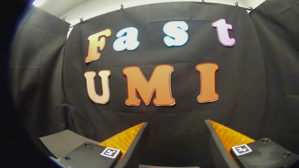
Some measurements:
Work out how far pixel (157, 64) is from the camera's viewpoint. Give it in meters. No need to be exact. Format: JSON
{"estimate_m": 0.78}

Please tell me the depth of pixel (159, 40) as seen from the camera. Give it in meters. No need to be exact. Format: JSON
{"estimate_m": 0.79}

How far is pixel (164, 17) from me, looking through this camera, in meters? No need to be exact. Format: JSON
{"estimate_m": 0.79}

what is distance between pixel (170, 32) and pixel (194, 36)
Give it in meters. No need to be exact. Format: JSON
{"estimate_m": 0.18}

